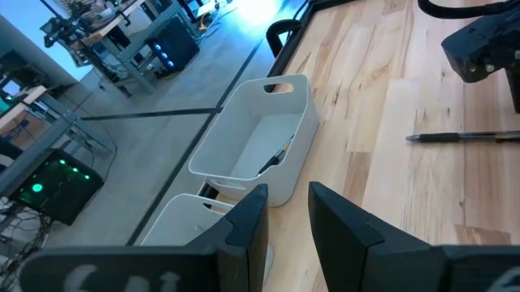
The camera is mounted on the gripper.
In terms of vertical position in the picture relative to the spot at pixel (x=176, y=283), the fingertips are further up.
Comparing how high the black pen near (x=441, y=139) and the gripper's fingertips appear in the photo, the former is higher.
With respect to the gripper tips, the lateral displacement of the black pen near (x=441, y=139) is 8 inches right.
